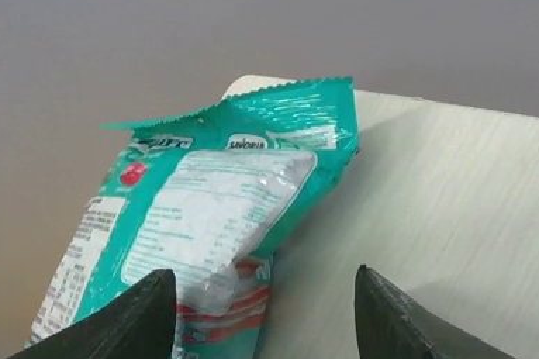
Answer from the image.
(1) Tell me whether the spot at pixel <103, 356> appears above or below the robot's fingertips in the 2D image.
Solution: In the 2D image, the spot at pixel <103, 356> is below the robot's fingertips.
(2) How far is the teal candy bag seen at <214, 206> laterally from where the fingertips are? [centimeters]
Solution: Estimate: 1.4 cm to the left.
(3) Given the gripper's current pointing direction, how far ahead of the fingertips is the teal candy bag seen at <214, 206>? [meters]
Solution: 0.025 m forward.
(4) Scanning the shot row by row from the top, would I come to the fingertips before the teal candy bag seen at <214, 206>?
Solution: No.
